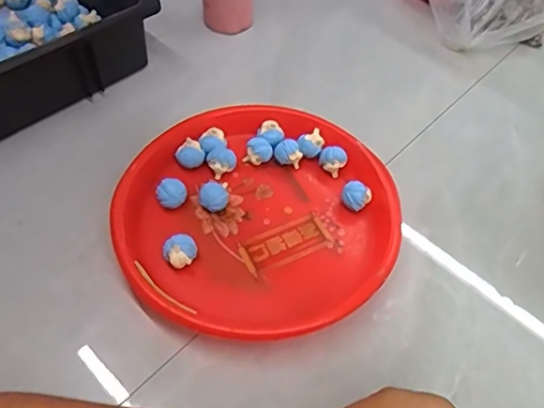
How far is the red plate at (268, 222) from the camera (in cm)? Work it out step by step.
Opposite edges: (110, 219), (402, 219)
True size ≈ 27.7 cm
Size in pixels = 402 - 110 = 292 px
Focal length ≈ 520 px
Distance from the camera = focal length · true size / size in pixels = 520 · 27.7 / 292 = 49.3 cm
